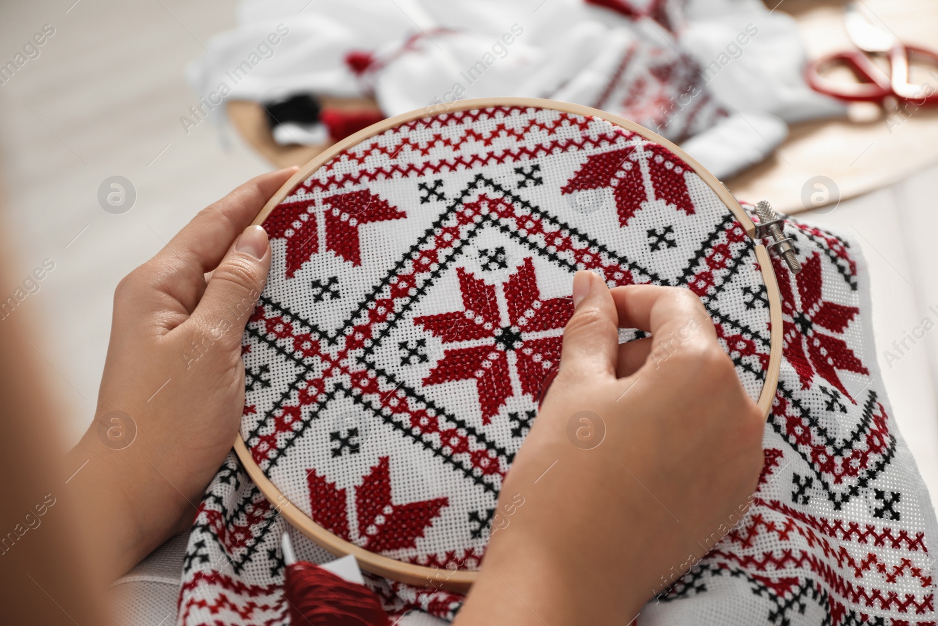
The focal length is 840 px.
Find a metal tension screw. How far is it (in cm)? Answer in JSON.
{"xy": [776, 234], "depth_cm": 31.5}
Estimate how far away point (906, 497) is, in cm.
31.5
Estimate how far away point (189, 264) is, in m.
0.334
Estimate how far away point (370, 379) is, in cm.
30.3
